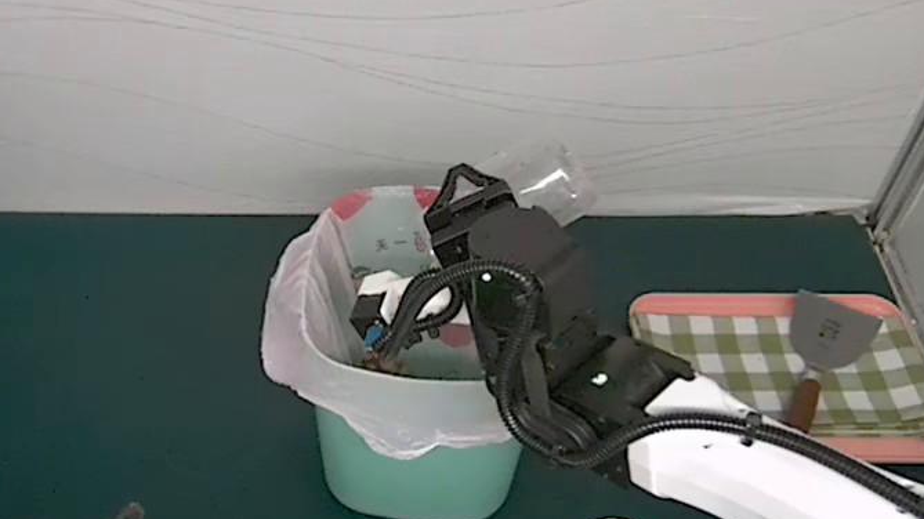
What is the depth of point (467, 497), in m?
0.965
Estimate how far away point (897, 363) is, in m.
1.092
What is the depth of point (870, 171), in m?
1.238
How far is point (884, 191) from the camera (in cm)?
124.3
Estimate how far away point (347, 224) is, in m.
0.901
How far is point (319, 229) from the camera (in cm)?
87.4
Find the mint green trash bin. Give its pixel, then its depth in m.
(473, 481), 0.933 m
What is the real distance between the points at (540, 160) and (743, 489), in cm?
30.8
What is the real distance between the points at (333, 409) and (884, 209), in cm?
81.9
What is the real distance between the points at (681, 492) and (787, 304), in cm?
66.3
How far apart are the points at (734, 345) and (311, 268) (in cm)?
52.7
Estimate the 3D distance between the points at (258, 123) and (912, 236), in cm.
81.1
